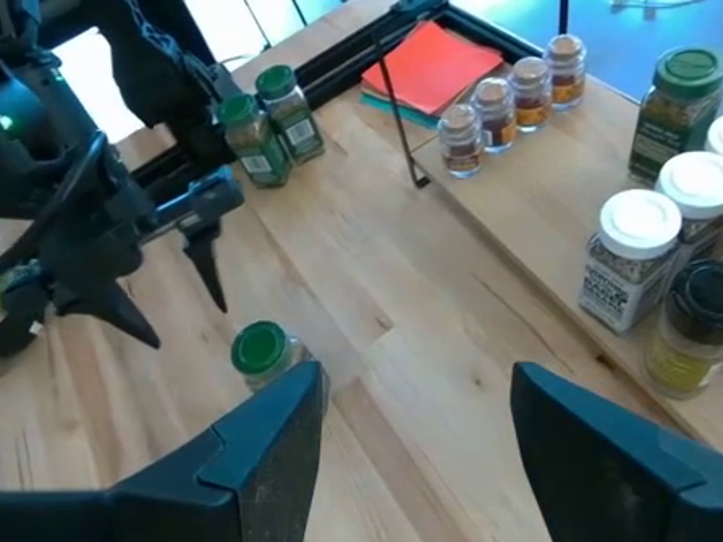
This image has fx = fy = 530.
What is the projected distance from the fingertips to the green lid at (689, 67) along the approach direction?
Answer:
Approx. 30 cm.
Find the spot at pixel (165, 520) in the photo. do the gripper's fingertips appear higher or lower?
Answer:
The gripper's fingertips are higher in the photo.
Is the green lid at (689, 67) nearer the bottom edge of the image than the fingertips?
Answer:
No.
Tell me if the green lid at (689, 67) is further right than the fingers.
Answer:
Yes
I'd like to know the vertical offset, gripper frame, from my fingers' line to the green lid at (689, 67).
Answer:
Go 8 cm up.
